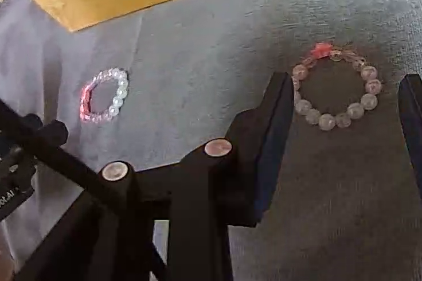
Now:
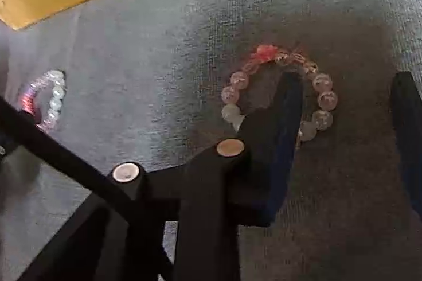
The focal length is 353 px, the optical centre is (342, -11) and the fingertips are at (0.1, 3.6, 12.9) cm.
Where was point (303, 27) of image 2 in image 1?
[352, 30]
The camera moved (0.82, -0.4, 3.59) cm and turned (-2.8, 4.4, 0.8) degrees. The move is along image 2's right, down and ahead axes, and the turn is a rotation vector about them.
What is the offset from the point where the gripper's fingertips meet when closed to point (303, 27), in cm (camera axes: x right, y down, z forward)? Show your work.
In image 1: (352, 30)
Lens distortion: small
Without the rotation = (352, 30) rotated by (2.8, -4.4, -0.8) degrees = (325, 13)
Parallax in x = 325 − 303 = 22 px
Pixels from centre = 325 − 342 = -17 px
Depth = (focal length × move right − pixels from centre × move ahead) / parallax = (353 × 0.82 − (-17) × 3.59) / 22 = (289.46 − (-61.03)) / 22 = 350.49 / 22 = 15.9 cm
Right of the camera = (x − centre x) × depth / focal length = (303 − 342) × 15.9 / 353 = -1.8 cm
Down from the camera = (y − centre y) × depth / focal length = (27 − (-11)) × 15.9 / 353 = 1.7 cm
Offset = (right, down, depth) − fingertips = (-1.8, 1.7, 15.9) − (0.1, 3.6, 12.9) = (-1.9, -1.9, 3.0) cm
Is that point where the fingertips would close? no
